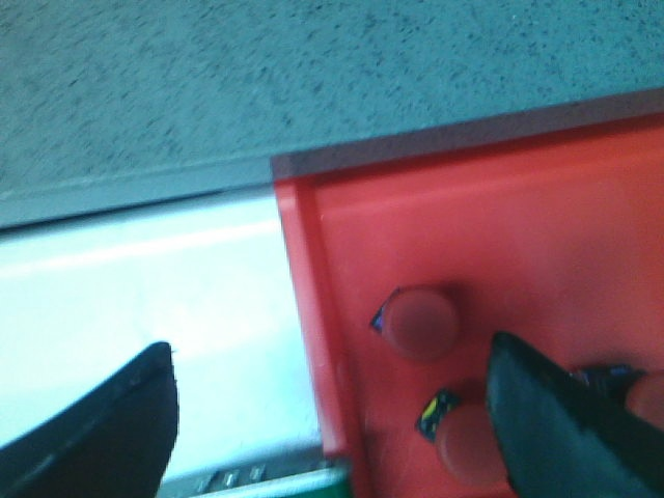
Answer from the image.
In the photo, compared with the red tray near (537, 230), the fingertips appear lower.
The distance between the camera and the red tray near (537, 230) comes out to 33 centimeters.
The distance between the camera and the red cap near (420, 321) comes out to 24 centimeters.
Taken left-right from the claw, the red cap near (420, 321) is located 4 centimeters to the right.
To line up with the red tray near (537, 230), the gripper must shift right.
